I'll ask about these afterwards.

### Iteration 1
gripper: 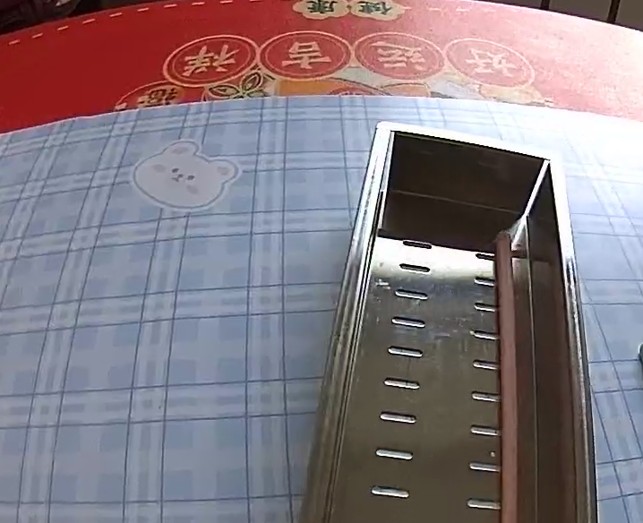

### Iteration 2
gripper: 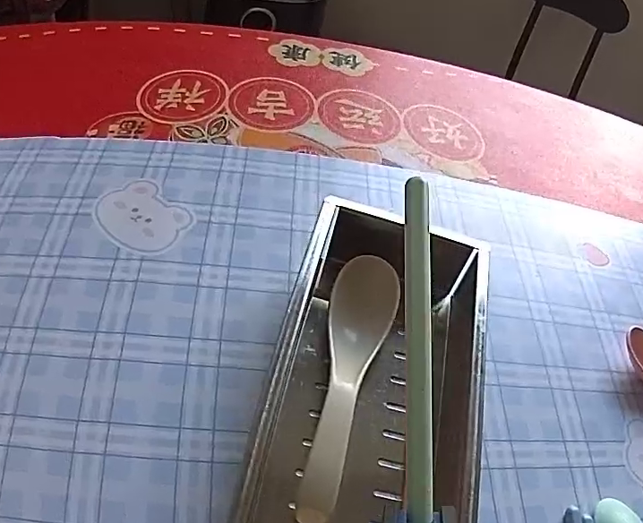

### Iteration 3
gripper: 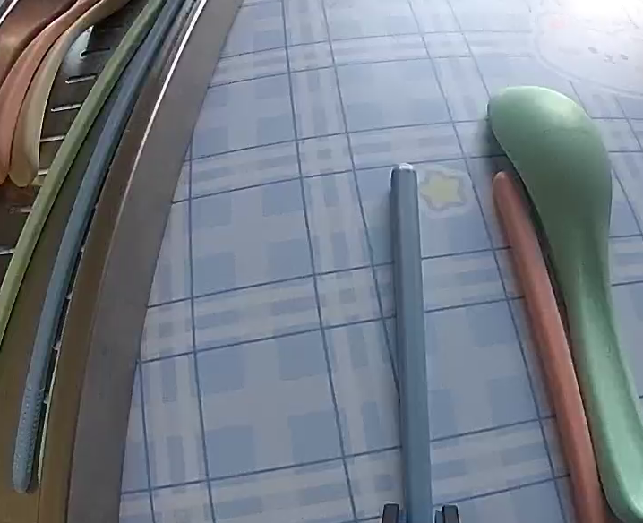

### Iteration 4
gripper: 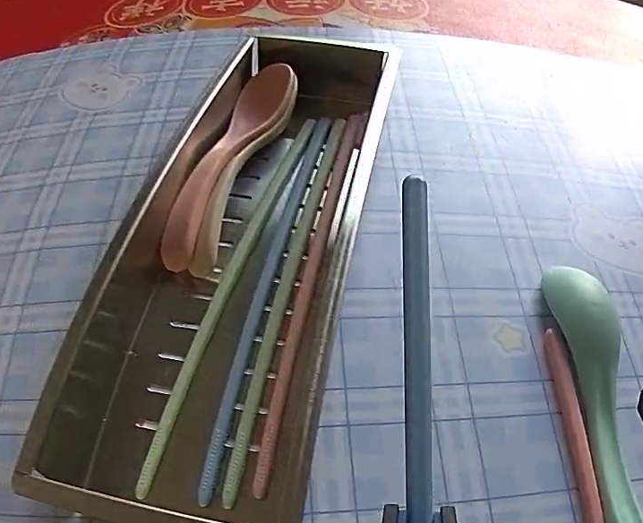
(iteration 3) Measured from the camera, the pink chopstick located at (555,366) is 13 cm away.
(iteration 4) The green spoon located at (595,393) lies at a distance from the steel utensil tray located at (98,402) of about 21 cm.
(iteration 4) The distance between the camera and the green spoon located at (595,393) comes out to 21 cm.
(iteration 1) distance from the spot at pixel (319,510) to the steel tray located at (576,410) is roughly 10 cm
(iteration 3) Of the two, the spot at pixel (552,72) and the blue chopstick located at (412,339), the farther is the spot at pixel (552,72).
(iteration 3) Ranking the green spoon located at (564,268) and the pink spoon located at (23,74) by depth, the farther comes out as the pink spoon.
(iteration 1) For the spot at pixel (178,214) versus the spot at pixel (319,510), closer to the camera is the spot at pixel (319,510).
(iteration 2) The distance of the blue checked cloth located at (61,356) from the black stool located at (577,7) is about 123 cm.
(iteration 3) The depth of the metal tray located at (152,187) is 15 cm.
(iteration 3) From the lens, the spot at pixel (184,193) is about 17 cm away.
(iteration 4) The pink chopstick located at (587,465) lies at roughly 19 cm from the camera.
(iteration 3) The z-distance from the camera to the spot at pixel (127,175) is 12 cm.
